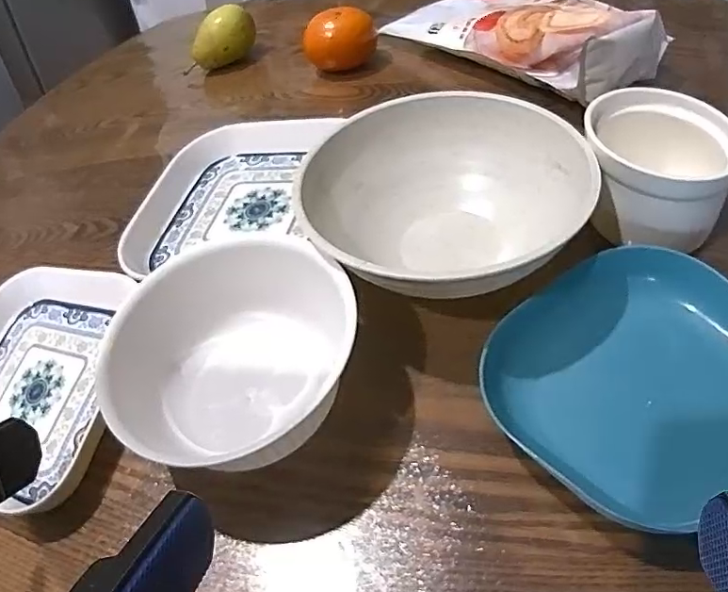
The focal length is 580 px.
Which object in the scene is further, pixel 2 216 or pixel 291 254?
pixel 2 216

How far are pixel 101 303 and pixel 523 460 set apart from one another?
0.258 m

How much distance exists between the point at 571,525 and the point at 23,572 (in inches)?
10.05

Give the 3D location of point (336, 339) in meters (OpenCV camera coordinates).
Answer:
(-0.011, 0.018, 0.240)

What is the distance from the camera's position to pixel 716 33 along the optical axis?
0.455 meters

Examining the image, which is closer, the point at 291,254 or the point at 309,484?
the point at 309,484

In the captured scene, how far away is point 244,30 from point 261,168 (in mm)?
201

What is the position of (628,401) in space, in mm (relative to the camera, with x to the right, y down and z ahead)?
(113, 45, 228)

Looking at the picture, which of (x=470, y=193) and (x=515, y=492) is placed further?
(x=470, y=193)

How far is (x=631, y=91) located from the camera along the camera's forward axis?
0.281 m

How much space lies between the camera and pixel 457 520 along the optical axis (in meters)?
0.213

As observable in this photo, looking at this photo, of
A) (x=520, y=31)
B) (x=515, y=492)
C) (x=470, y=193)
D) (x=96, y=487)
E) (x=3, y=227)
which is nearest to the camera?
(x=515, y=492)

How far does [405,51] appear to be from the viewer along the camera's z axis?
483mm

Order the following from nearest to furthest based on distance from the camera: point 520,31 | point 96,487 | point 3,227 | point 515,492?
1. point 515,492
2. point 96,487
3. point 520,31
4. point 3,227

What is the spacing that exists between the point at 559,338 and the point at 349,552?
131mm

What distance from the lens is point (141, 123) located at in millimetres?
488

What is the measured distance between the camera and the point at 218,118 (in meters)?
0.459

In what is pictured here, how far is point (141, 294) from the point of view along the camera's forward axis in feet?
0.855

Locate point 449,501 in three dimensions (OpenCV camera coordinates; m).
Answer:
(0.033, 0.081, 0.219)

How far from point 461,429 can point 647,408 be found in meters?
0.082

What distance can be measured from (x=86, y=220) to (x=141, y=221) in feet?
0.273

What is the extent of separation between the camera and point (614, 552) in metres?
0.190

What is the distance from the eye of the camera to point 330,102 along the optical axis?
1.444ft
